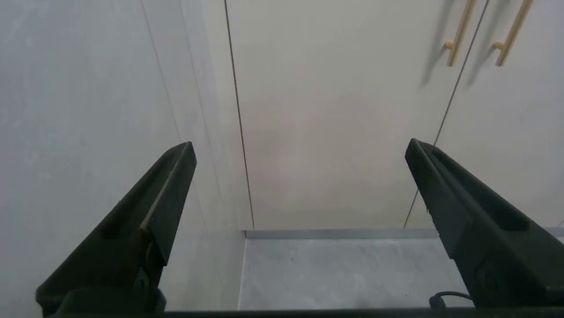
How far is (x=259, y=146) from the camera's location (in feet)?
1.87

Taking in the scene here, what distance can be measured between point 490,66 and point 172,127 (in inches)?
20.66

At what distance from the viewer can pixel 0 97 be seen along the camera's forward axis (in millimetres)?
122

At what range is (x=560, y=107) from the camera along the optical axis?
1.757 feet

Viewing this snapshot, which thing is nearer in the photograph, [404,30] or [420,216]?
[404,30]

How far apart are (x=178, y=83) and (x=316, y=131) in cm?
30.5

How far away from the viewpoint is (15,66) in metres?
0.13

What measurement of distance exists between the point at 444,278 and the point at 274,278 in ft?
1.48

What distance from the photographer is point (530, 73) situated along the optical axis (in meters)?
0.49

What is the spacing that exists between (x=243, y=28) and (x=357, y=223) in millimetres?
526

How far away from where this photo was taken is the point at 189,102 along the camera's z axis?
345 mm

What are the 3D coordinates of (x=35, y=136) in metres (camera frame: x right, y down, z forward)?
(-0.119, -0.013, 0.137)

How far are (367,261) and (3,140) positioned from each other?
2.639 ft

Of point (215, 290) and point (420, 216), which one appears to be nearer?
point (215, 290)

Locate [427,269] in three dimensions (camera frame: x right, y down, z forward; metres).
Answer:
(0.396, 0.290, 0.769)

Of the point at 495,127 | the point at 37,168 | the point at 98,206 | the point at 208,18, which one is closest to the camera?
the point at 37,168

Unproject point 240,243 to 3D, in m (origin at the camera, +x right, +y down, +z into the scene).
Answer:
(-0.104, 0.203, 0.721)

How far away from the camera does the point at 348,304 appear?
28.19 inches

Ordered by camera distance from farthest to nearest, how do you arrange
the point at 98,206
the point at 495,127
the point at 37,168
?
the point at 495,127 → the point at 98,206 → the point at 37,168

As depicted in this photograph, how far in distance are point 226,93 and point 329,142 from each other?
0.22 m

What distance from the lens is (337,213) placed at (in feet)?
2.31

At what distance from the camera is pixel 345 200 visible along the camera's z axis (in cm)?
67.7

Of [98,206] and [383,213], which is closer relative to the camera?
[98,206]
